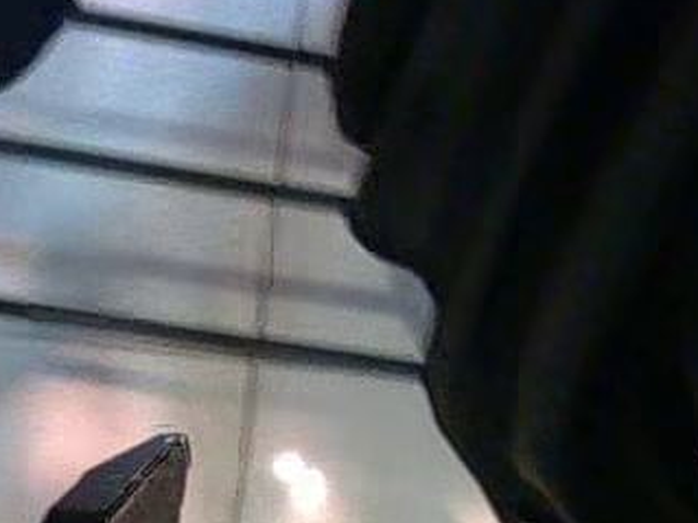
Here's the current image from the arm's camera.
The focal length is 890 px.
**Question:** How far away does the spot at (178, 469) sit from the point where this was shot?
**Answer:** 10.3 cm

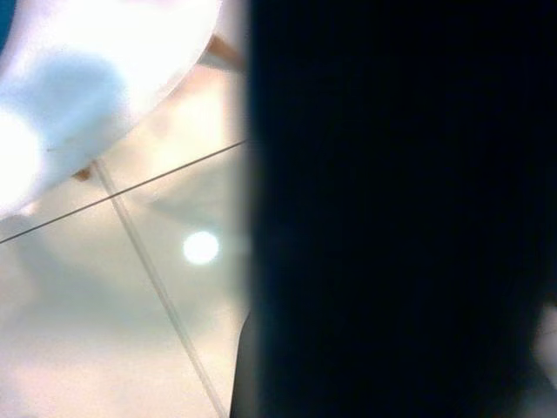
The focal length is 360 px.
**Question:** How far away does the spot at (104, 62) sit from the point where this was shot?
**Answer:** 15.1 cm

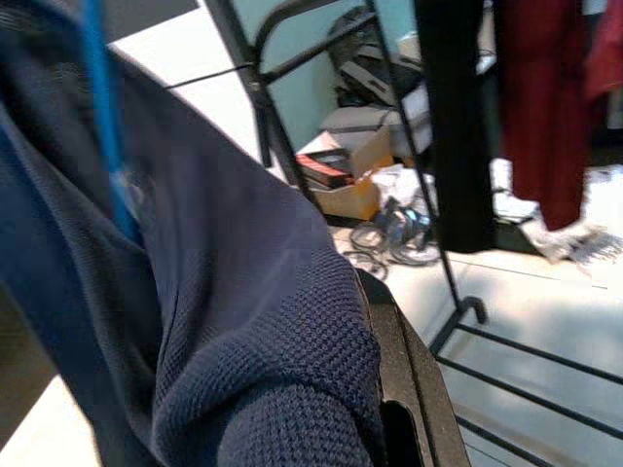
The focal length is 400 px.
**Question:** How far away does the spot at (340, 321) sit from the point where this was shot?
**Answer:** 6.5 cm

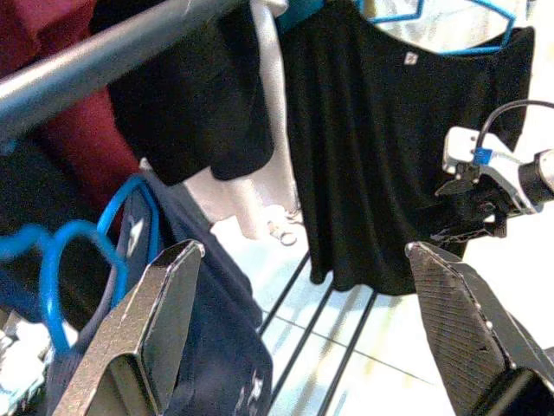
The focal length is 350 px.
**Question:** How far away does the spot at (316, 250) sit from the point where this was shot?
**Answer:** 77.0 cm

